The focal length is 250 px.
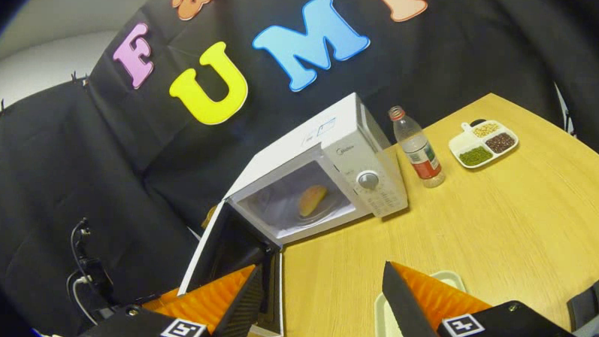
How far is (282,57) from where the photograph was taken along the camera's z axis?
30.51 inches

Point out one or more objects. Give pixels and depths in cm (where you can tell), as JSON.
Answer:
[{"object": "bottle", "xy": [417, 148], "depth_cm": 44.5}, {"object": "white microwave", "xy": [355, 148], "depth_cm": 43.0}, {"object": "small pale tray", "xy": [393, 326]}]

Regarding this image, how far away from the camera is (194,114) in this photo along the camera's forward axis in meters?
0.893

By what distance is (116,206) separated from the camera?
3.416ft

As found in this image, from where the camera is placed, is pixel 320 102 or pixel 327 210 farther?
pixel 320 102

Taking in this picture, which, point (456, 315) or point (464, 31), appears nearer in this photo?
point (456, 315)

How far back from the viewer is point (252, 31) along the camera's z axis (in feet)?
2.449

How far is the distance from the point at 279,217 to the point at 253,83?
55.1 centimetres

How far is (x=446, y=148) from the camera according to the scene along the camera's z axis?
0.554m

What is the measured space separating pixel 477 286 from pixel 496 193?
207 mm

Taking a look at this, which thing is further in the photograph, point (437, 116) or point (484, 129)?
point (437, 116)

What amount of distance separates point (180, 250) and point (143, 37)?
4.005 feet

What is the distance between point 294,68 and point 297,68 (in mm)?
11

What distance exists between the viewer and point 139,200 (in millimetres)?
1059

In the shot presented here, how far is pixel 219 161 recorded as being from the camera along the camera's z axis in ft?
3.269

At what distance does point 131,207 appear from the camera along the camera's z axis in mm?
1057

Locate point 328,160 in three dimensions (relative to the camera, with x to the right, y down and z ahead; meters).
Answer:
(0.060, -0.018, 0.491)

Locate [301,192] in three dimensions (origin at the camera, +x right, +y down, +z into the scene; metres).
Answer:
(0.006, 0.080, 0.715)
